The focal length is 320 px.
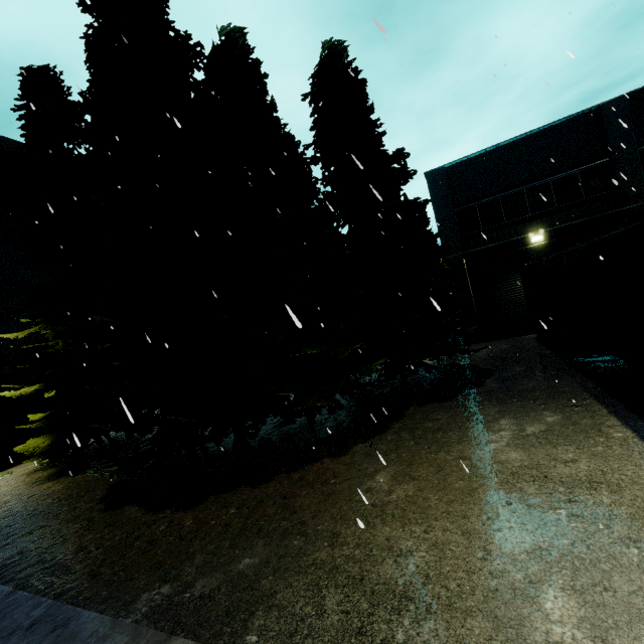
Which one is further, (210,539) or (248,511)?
(248,511)

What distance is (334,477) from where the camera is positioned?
21.7ft

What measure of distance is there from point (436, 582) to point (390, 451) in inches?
140

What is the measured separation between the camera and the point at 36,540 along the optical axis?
6.87m

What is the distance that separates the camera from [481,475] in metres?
5.49

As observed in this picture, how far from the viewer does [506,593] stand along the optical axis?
3332mm

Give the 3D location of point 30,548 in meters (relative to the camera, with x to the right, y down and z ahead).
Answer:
(-5.95, 4.64, 6.58)

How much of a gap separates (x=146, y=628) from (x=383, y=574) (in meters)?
2.85

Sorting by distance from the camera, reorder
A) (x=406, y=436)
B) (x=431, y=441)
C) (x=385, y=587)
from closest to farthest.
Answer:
1. (x=385, y=587)
2. (x=431, y=441)
3. (x=406, y=436)

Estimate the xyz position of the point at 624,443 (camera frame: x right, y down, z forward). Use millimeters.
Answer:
(5132, 2058, 5465)

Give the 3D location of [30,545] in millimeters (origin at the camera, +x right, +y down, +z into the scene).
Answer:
(-6071, 4666, 6711)

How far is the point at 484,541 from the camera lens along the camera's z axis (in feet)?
13.3

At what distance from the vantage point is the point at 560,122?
626 inches

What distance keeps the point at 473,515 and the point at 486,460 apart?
63.9 inches

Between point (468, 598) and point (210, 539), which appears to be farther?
point (210, 539)

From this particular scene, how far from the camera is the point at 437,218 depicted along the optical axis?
60.4 ft

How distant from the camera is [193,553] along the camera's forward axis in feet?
17.0

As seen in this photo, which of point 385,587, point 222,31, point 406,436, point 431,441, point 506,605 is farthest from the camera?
point 222,31

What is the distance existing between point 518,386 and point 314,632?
28.0ft

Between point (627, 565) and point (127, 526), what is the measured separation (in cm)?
800

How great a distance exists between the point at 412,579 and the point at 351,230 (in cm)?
1192

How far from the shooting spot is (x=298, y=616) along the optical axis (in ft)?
11.9

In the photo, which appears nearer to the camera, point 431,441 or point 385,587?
point 385,587
